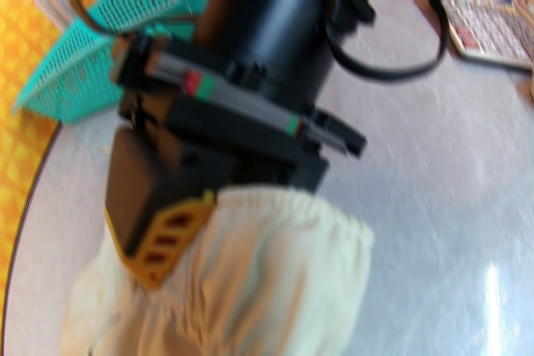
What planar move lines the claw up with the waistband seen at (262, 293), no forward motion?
right by 5 mm, then up by 41 mm
